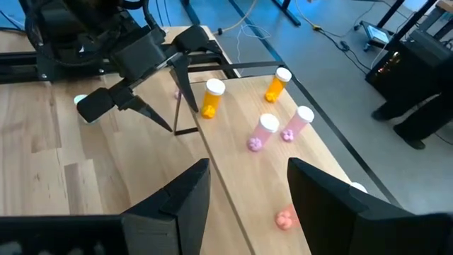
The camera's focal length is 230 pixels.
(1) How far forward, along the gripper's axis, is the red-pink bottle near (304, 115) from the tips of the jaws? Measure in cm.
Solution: 21.7 cm
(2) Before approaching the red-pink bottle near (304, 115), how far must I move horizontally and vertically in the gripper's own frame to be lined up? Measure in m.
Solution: right 0.095 m, down 0.044 m
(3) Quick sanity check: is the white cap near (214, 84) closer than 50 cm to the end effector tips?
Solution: yes
